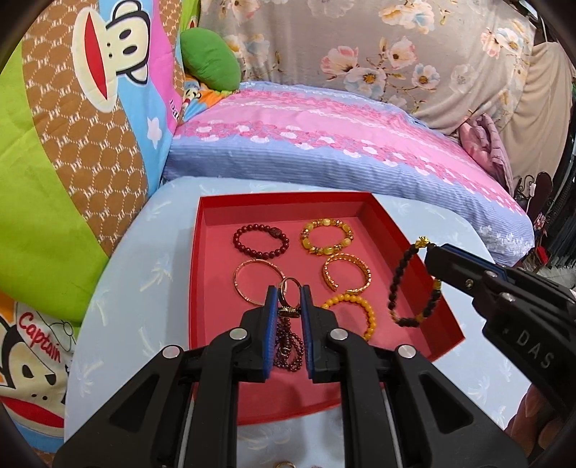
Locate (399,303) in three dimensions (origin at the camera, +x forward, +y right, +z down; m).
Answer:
(0.231, 0.133, 0.083)

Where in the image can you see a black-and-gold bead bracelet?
[414,284]

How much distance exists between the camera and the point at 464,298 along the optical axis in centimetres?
24.1

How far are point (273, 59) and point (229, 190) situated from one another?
2.998 ft

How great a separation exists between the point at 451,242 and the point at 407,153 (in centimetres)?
31.4

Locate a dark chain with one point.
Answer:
(288, 346)

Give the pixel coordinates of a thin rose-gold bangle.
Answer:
(248,283)

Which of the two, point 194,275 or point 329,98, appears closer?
point 194,275

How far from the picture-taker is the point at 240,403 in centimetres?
14.3

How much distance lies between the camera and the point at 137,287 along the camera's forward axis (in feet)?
0.668

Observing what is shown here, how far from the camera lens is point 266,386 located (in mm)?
157

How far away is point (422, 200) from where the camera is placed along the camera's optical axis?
43.8 centimetres

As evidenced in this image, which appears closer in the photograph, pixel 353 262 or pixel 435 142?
pixel 353 262

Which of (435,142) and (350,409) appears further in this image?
(435,142)

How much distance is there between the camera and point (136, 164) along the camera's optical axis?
26.5 centimetres

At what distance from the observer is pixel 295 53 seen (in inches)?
31.48

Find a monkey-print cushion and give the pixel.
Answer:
(72, 144)

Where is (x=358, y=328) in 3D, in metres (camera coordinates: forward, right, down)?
(0.206, 0.073, 0.097)

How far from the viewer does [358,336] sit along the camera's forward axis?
0.245ft

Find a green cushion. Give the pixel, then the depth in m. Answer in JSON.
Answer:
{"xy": [212, 61], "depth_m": 0.582}

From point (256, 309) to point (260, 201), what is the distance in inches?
7.67

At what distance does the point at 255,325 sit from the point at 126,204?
0.287 m

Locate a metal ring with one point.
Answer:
(290, 288)
